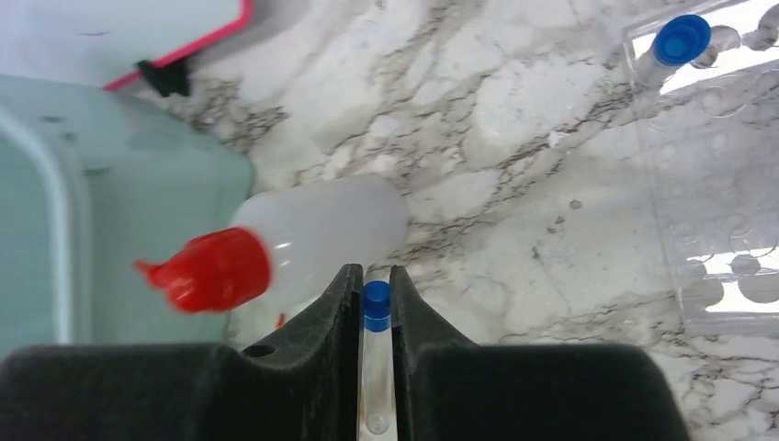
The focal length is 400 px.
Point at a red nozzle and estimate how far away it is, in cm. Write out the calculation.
Location: (212, 277)
Edge pixels: (192, 240), (220, 311)
Size in pixels = sqrt((220 - 192)**2 + (311 - 240)**2) = 76 px
True size ~ 3.1 cm
Distance from the camera = focal length * true size / size in pixels = 400 * 3.1 / 76 = 16.3 cm
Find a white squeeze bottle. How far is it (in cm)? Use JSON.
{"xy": [307, 229], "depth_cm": 18.5}
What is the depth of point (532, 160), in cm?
21.9
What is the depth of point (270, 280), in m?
0.18
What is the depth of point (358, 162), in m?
0.28
